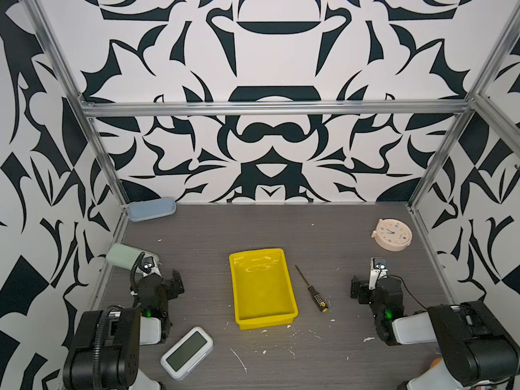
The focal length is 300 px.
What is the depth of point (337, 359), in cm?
85.1
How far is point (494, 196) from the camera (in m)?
0.859
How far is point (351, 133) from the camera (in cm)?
104.8
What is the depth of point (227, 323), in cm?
91.6
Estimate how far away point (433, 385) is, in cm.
58.3
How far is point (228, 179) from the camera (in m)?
1.194
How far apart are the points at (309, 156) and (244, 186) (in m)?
0.279
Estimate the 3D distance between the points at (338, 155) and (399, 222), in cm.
33.7
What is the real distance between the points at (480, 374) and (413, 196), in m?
0.922
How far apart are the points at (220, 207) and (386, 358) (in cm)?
79.6
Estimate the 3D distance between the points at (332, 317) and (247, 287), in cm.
29.1
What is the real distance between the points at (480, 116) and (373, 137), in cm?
30.0
